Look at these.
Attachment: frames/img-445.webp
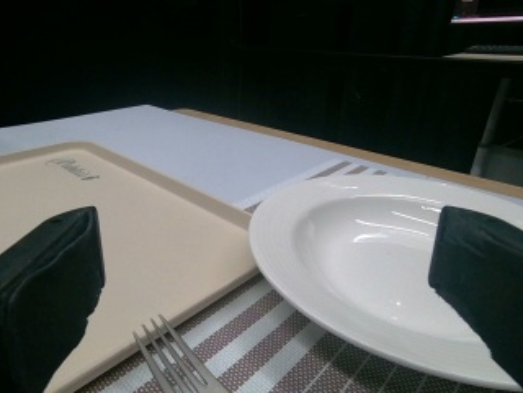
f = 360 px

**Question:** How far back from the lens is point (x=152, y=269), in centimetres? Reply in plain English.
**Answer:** Around 24.4 centimetres.

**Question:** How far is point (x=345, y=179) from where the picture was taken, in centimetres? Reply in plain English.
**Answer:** Looks like 32.1 centimetres.

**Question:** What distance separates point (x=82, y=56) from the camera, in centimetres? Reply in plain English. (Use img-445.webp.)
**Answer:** 85.7 centimetres from the camera.

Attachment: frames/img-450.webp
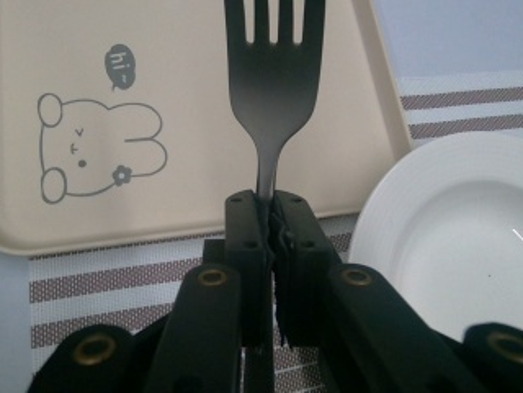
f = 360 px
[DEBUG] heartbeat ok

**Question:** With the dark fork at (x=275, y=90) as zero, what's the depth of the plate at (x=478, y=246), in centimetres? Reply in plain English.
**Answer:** Around 13.7 centimetres, I think.

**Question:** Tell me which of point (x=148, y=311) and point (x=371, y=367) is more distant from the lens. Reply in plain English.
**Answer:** Probably point (x=148, y=311).

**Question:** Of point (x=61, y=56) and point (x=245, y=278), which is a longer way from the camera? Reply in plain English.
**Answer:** Probably point (x=61, y=56).

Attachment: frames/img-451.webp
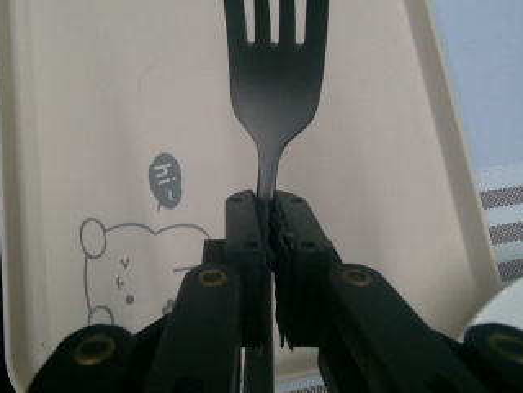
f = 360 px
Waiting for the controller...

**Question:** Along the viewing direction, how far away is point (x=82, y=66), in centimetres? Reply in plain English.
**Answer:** That's 20.3 centimetres.

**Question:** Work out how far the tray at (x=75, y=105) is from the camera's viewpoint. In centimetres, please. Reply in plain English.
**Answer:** 19.9 centimetres or so.

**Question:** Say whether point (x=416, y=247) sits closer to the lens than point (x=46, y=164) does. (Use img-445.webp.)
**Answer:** yes

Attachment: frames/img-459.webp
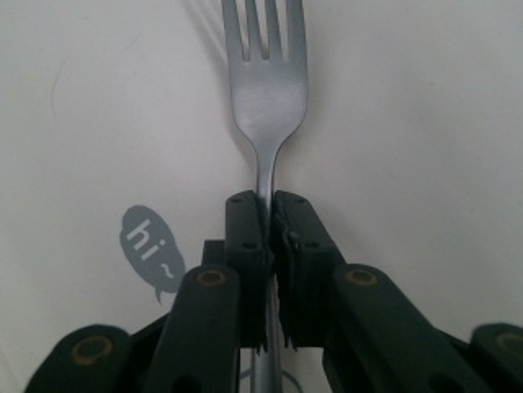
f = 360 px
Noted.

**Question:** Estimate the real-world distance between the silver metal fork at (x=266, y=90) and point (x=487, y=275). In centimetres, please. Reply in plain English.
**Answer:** 8.8 centimetres

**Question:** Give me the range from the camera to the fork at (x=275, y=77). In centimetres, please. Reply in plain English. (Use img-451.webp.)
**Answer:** Maybe 10.4 centimetres.

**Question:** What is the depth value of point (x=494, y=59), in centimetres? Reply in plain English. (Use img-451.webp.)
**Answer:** The camera is 26.2 centimetres from point (x=494, y=59).

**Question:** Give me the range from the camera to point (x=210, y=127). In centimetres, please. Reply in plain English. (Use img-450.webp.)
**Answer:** Point (x=210, y=127) sits about 22.5 centimetres away.

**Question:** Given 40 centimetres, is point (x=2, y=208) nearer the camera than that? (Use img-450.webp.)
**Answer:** yes

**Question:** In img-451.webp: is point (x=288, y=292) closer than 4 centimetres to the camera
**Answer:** no

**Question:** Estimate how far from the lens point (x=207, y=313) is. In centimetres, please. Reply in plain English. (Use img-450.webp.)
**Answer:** Approximately 6.0 centimetres.

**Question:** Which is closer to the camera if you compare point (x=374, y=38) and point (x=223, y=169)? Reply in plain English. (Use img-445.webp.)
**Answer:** Point (x=223, y=169), by the look of it.

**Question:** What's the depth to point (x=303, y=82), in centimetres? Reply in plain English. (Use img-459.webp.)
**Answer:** Depth: 9.3 centimetres.

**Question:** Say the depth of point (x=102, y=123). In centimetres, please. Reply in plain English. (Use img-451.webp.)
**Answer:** Close to 19.9 centimetres.

